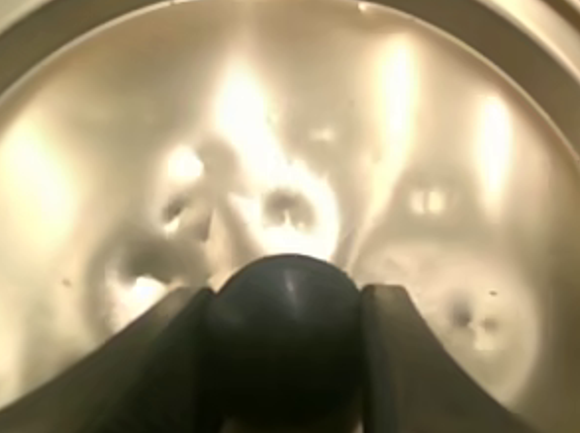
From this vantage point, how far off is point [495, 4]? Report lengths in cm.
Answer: Around 14.7 centimetres
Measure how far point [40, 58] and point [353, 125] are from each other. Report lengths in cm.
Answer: Around 6.4 centimetres
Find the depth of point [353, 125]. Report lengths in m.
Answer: Around 0.152 metres
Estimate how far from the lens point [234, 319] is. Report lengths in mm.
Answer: Around 121 millimetres
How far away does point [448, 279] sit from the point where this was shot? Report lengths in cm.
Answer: Around 14.8 centimetres
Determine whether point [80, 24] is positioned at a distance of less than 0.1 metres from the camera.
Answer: No
